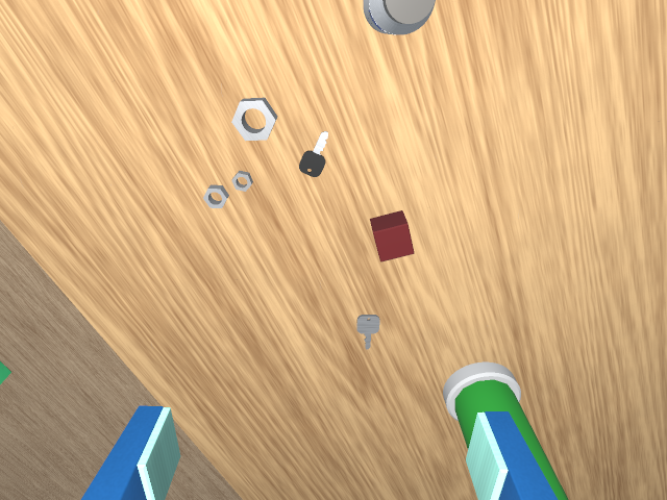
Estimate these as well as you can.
- How much distance separates the camera from the key located at (314, 157)?
- approximately 14.8in
- In this picture, how far from the camera is the nut located at (243, 124)?
- approximately 13.9in
- Which would the camera see as farther away: the cube located at (392, 235) or pixel (615, 357)?
- pixel (615, 357)
